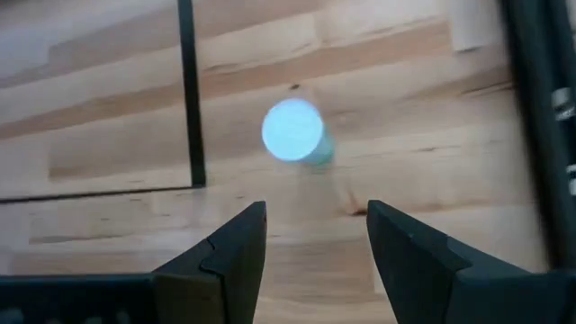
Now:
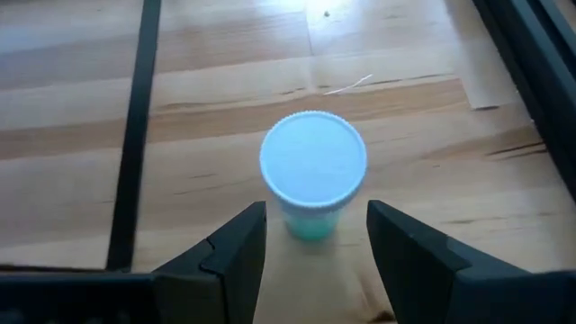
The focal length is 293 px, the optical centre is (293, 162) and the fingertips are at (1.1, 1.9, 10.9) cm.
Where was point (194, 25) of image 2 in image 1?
out of view
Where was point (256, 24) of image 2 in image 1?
out of view
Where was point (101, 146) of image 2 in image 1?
[170, 103]
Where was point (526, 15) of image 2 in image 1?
out of view
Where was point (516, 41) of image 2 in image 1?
out of view
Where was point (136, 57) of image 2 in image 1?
[179, 26]
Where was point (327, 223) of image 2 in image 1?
[323, 153]
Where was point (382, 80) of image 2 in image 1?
[379, 28]
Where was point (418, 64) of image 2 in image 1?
[411, 9]
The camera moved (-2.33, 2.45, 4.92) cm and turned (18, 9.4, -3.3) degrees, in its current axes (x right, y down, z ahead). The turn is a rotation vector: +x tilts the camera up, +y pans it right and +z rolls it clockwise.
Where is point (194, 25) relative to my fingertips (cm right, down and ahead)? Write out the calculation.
Same point in image 1: out of view, so can't triangulate
Depth by eye ~ 18.1 cm
Right of the camera = (x - centre x) * depth / focal length = (194 - 293) * 18.1 / 293 = -6.1 cm
Down from the camera = (y - centre y) * depth / focal length = (25 - 162) * 18.1 / 293 = -8.5 cm
Offset = (right, down, depth) - fingertips = (-6.1, -8.5, 18.1) - (1.1, 1.9, 10.9) = (-7.2, -10.4, 7.2) cm
Between the fingers? no
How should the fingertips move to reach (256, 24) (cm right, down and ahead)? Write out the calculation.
Same point in image 1: out of view, so can't triangulate
Depth by eye ~ 17.9 cm
Right of the camera = (x - centre x) * depth / focal length = (256 - 293) * 17.9 / 293 = -2.3 cm
Down from the camera = (y - centre y) * depth / focal length = (24 - 162) * 17.9 / 293 = -8.4 cm
Offset = (right, down, depth) - fingertips = (-2.3, -8.4, 17.9) - (1.1, 1.9, 10.9) = (-3.4, -10.3, 7.0) cm
Between the fingers? no
